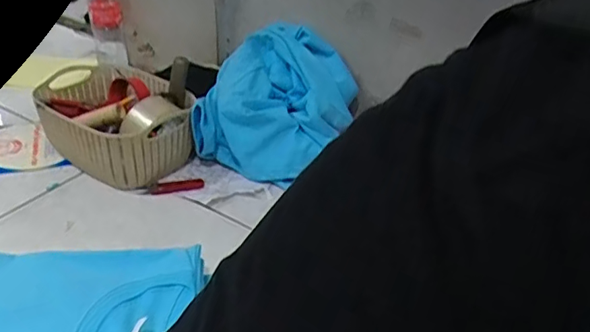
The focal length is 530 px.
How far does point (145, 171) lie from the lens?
2.640 feet

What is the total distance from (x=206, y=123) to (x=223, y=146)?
0.152 ft

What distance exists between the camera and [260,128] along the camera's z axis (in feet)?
2.649

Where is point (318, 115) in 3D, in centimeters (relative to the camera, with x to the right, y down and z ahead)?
(3.7, -7.9, 82.3)

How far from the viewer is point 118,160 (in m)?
0.776

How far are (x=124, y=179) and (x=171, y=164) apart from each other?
0.090 meters

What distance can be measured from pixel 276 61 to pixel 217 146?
6.75 inches

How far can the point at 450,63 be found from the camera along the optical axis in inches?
8.40

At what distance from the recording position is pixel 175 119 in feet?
2.727

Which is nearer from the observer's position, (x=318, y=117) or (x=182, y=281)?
(x=182, y=281)

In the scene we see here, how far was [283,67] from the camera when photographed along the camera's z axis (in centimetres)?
87.9

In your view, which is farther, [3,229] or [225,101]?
[225,101]

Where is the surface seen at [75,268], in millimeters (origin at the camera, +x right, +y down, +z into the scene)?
(-246, 115, 596)

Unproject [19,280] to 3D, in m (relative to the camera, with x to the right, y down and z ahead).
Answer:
(-0.300, 0.124, 0.578)

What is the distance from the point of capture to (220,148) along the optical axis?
2.803 ft

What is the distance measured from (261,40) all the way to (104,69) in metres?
0.290

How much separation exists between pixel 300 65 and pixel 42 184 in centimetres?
45.0

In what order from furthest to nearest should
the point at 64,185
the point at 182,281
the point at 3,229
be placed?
the point at 64,185 → the point at 3,229 → the point at 182,281

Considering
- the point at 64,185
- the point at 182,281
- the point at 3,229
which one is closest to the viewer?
the point at 182,281

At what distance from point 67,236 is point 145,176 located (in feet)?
0.462

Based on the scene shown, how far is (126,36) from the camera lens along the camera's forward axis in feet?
3.673

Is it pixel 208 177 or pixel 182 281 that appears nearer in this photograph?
pixel 182 281

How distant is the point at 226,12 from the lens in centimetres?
98.6
